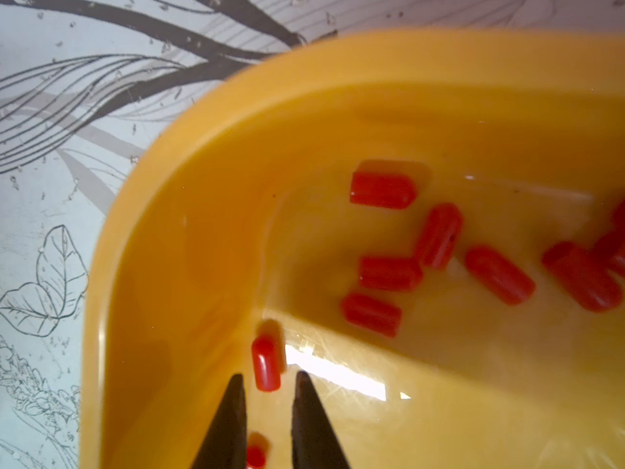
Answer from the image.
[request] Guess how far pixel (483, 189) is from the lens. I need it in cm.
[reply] 10.1 cm
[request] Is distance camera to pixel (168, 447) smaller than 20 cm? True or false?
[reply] true
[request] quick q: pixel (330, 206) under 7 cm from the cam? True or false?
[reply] false
